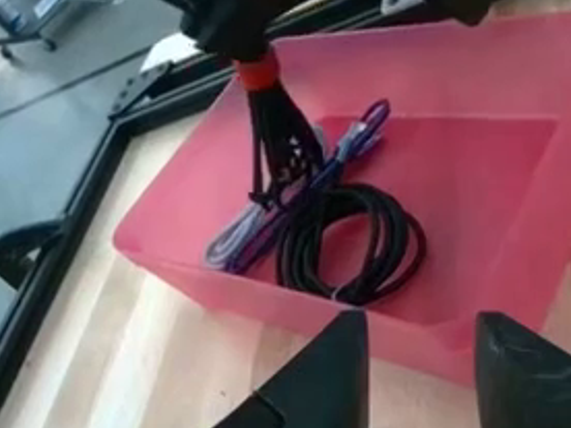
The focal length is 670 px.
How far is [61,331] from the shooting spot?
508 mm

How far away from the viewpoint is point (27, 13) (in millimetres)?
3940

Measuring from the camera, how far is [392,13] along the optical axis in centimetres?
50.3

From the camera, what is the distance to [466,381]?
29.0 cm

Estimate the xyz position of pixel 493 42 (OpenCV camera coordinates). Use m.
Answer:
(0.114, -0.094, 0.358)

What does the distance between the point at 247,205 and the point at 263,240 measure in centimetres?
3.4

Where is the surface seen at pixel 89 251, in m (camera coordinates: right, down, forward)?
(-0.156, 0.030, 0.563)

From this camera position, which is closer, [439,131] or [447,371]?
[447,371]

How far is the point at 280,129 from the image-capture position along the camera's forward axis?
1.191 ft

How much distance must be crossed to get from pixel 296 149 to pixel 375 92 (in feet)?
0.302

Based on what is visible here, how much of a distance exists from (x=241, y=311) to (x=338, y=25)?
0.287 meters

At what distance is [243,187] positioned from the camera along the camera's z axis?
471mm

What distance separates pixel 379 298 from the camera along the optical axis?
14.01 inches

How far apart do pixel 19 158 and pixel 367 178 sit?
9.840 feet

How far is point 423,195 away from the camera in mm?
390

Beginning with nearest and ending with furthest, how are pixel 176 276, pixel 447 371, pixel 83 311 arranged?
pixel 447 371, pixel 176 276, pixel 83 311

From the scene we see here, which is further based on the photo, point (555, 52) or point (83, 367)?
point (83, 367)

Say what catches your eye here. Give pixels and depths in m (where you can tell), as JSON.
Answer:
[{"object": "purple strap", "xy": [361, 137], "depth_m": 0.426}, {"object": "red band", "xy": [257, 65]}]
